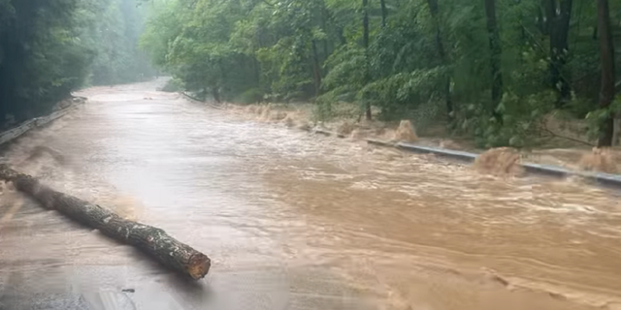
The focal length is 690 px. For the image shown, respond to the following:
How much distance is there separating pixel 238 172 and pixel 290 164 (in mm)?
1744

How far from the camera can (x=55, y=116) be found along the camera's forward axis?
35562 mm

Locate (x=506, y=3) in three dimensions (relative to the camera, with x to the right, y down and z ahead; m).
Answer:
(5.38, -4.18, 18.89)

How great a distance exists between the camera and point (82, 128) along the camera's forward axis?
101 ft

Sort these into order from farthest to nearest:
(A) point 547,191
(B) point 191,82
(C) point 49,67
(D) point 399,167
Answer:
(B) point 191,82 → (C) point 49,67 → (D) point 399,167 → (A) point 547,191

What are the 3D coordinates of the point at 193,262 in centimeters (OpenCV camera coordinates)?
(-119, 109, 701)

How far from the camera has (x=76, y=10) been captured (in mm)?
27781

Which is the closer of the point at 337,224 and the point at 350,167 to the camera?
the point at 337,224

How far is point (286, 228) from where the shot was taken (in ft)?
30.6

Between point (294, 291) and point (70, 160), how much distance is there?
12877mm

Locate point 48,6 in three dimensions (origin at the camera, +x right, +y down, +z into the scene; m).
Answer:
(-9.00, -5.11, 23.55)

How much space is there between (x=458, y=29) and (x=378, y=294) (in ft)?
42.3

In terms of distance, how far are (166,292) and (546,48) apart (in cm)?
1634

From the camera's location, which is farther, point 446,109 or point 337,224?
point 446,109

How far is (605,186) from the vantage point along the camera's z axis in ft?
37.6

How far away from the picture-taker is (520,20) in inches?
758

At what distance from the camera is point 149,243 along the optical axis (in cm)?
794

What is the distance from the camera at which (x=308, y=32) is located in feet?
97.5

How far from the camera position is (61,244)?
28.7 ft

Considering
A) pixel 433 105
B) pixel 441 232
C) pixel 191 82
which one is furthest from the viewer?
pixel 191 82

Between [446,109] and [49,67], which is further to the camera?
[49,67]

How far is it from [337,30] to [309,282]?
2317cm

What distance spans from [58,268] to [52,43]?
24.1m
